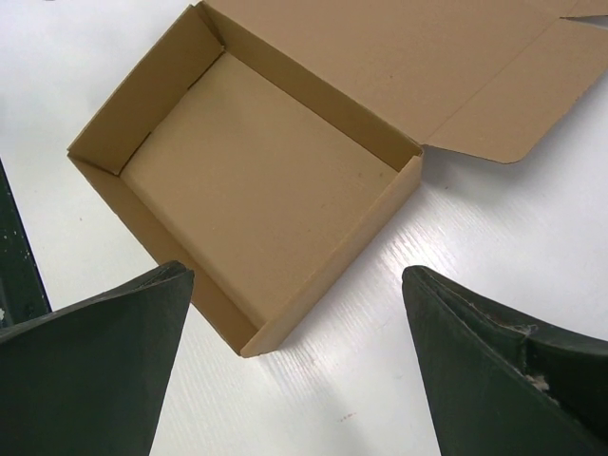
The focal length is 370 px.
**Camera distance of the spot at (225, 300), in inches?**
12.5in

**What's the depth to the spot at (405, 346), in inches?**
11.0in

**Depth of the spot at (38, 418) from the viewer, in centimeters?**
6.5cm

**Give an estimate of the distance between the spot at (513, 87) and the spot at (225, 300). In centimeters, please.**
27.3cm

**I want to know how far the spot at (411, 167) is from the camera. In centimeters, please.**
24.8cm

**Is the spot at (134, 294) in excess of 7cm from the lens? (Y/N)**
Y

